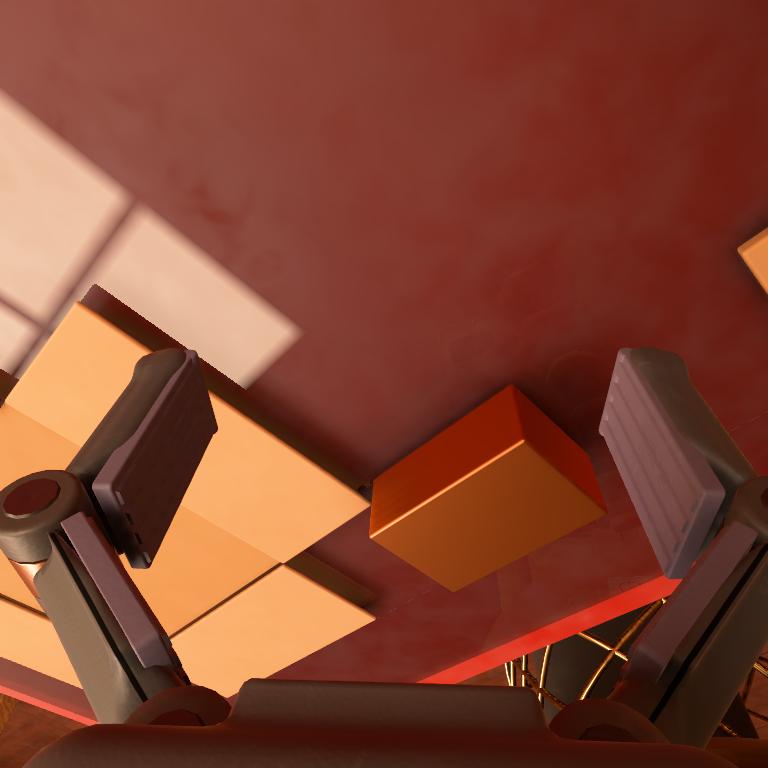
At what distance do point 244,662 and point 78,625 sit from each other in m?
0.502

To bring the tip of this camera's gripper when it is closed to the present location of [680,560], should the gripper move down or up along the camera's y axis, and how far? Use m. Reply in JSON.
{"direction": "down", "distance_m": 0.031}

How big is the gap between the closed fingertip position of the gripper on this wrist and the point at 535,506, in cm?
21.5

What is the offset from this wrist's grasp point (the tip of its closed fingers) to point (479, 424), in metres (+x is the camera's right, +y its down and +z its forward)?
(0.051, 0.023, 0.194)

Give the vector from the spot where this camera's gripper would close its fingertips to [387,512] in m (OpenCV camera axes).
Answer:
(-0.003, 0.079, 0.211)

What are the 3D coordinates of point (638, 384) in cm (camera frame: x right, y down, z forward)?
(5.3, 0.0, 11.6)

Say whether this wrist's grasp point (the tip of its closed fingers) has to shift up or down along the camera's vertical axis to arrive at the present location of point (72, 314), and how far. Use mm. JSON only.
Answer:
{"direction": "up", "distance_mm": 39}

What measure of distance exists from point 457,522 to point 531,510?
44 millimetres

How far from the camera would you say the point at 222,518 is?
400 millimetres

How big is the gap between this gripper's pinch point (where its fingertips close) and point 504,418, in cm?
19.1

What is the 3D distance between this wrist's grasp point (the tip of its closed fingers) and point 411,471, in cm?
22.6

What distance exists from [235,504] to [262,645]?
0.189m

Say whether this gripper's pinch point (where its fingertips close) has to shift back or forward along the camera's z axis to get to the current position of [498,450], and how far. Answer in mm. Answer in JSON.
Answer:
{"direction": "forward", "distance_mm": 166}

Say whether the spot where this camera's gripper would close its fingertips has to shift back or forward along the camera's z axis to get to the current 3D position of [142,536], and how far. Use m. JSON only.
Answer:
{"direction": "back", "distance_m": 0.030}

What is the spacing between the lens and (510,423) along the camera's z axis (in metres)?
0.309

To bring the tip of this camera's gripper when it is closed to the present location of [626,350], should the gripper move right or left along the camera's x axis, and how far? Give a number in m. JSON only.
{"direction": "right", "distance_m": 0.049}

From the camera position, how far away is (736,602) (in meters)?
0.076

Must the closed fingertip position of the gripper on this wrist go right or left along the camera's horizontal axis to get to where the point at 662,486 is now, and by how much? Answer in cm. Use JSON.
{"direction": "right", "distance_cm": 4.7}

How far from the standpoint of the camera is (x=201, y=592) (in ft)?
1.524

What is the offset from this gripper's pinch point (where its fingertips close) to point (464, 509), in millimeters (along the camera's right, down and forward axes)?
(42, 72, 190)
